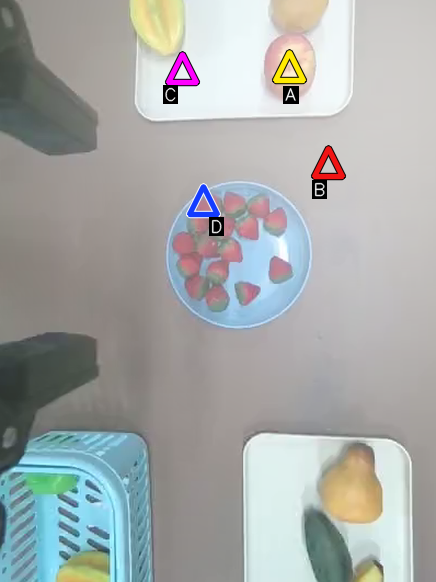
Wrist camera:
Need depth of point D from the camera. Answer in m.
0.575 meters

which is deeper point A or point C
point C

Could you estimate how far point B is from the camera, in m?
0.570 meters

